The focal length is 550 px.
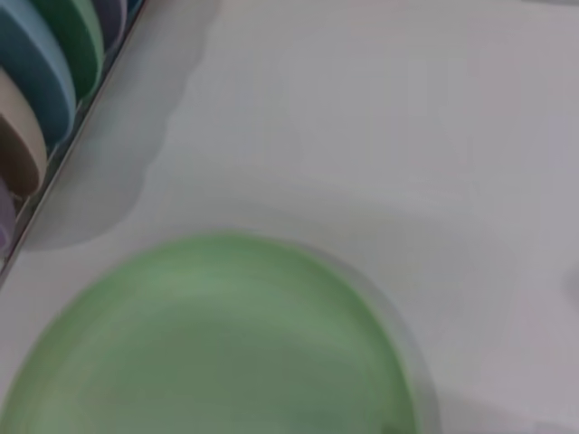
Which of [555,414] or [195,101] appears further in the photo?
[195,101]

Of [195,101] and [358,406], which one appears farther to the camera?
[195,101]

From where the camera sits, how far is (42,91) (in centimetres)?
29.4

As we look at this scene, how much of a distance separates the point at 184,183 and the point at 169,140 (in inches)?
1.53

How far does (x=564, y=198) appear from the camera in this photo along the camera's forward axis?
0.311m

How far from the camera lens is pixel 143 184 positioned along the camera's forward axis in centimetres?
36.9

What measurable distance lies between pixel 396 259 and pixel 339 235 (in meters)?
0.036

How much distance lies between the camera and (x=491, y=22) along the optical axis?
14.37 inches

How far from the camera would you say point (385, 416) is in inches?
10.98

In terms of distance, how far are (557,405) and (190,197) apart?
239mm

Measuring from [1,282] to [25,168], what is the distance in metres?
0.109

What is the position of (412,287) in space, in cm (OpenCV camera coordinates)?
(6.5, 3.8, 30.4)

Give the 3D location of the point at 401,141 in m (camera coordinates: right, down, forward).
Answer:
(0.065, -0.048, 0.340)

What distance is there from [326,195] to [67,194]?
7.15 inches

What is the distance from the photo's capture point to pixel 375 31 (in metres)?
0.384

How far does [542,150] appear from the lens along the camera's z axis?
0.323 metres

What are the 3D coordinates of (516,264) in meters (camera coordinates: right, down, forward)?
(0.120, 0.025, 0.301)

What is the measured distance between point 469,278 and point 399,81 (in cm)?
13.9

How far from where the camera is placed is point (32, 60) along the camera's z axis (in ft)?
0.898

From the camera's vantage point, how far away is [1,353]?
341 millimetres
